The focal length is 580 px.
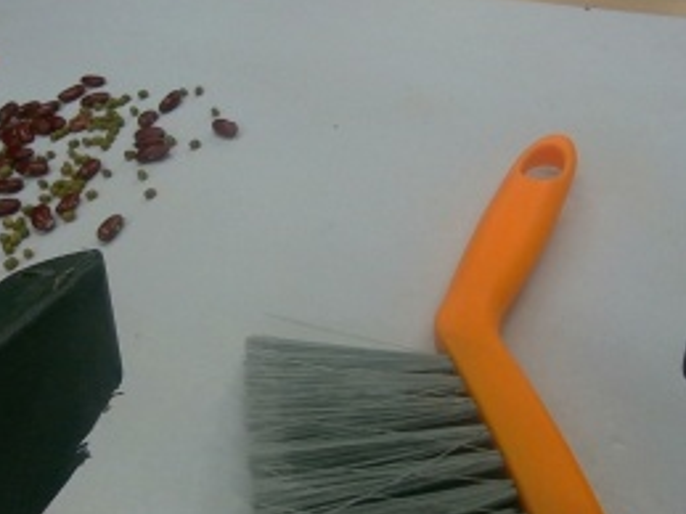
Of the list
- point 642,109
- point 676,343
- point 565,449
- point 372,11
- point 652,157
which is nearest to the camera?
point 565,449

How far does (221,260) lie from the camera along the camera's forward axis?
0.728ft

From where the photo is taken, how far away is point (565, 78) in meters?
0.291

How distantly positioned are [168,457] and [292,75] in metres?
0.226

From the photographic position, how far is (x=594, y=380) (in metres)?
0.167

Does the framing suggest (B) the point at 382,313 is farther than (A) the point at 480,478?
Yes

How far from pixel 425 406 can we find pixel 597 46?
0.246 m

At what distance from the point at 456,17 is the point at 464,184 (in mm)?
169

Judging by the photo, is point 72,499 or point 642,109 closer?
point 72,499

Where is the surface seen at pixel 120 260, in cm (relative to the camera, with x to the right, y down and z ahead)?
(-8.7, 0.2, 22.9)

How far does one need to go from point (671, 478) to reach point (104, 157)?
0.267 metres

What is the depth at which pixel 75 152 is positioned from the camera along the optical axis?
28.8cm

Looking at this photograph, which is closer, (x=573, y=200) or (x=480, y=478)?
(x=480, y=478)

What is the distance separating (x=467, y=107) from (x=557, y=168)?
0.070m

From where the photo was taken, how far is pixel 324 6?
392 millimetres

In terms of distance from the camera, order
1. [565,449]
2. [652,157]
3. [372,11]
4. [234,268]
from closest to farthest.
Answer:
[565,449], [234,268], [652,157], [372,11]

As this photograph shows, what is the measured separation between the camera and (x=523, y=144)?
254 mm

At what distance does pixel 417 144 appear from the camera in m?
0.263

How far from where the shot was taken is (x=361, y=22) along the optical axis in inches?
14.44

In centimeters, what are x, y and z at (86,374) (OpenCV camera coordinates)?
(-3.4, 1.6, 7.7)

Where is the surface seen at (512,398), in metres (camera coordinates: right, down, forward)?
(0.045, 0.038, 0.152)

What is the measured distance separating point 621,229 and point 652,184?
32mm

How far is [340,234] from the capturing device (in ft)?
0.738
